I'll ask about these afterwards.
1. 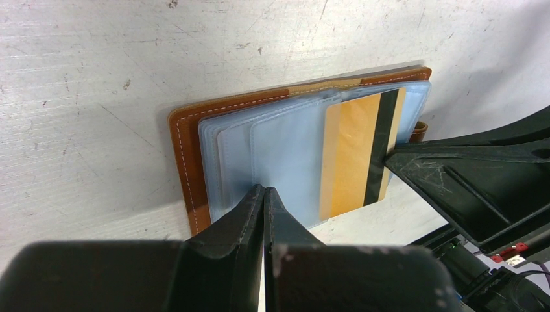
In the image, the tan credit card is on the right.
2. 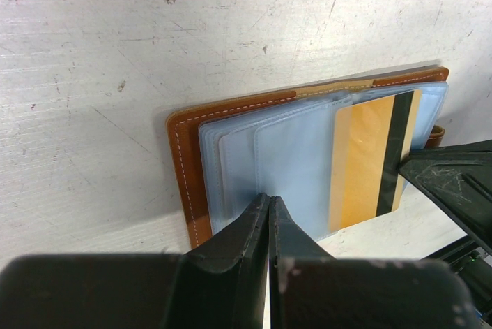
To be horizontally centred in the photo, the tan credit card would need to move left.
